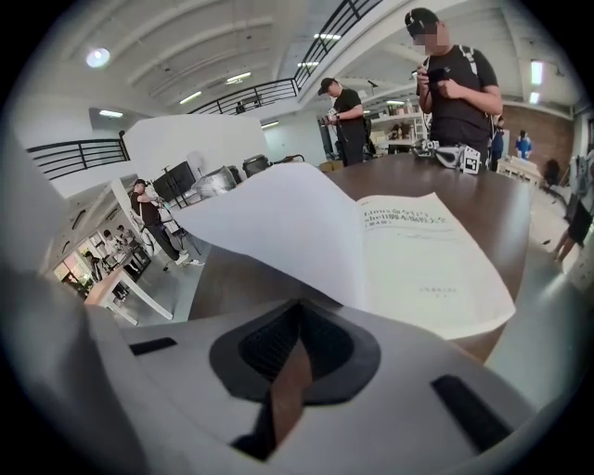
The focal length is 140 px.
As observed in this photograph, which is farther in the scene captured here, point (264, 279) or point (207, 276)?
point (207, 276)

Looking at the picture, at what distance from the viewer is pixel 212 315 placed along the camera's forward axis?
0.19 m

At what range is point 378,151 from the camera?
2.66 meters

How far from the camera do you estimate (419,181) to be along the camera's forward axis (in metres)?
0.36

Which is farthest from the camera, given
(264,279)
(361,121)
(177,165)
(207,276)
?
(177,165)

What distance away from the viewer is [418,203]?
0.22 meters

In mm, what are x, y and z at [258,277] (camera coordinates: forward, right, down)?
(241, -73, 81)

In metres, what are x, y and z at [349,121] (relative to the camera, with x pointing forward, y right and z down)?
(1.392, 0.618, -1.374)

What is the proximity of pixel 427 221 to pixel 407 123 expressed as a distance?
297.4cm

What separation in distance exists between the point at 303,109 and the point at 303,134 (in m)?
0.99

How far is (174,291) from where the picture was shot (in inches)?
57.28

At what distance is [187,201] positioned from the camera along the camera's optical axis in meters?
3.20

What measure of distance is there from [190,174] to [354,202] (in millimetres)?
4212

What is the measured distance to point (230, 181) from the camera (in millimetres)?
2357

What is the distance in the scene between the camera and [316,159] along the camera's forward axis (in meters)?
5.74

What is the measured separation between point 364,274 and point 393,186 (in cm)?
36.9

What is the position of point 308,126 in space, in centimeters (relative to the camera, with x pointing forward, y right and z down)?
(505.7, 40.2, -448.2)

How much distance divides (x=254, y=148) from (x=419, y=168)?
3.87 metres

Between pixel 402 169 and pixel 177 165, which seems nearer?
pixel 402 169

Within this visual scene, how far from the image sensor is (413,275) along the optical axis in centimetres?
12.4

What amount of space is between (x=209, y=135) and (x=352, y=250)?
4.37m

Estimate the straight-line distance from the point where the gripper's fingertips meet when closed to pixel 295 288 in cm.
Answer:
10.1

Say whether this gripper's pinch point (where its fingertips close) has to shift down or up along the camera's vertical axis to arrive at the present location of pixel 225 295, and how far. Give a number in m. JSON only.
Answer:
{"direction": "down", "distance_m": 0.061}

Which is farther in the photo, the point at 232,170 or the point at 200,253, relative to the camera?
the point at 232,170

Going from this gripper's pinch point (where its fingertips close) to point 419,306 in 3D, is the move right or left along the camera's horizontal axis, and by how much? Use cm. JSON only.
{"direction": "right", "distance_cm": 12.0}

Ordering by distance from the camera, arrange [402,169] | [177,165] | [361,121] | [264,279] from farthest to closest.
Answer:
1. [177,165]
2. [361,121]
3. [402,169]
4. [264,279]

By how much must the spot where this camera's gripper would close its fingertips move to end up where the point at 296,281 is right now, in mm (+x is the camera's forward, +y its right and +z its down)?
(106, 3, 23)
